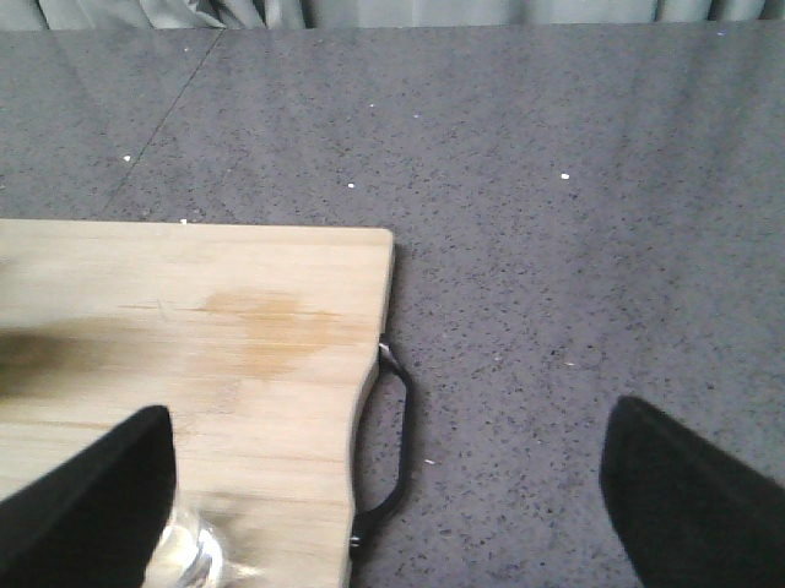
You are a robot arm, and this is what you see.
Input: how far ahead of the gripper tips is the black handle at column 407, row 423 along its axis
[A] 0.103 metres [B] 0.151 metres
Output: [B]
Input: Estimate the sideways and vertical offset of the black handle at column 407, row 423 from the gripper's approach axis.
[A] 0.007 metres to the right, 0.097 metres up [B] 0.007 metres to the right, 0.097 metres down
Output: [B]
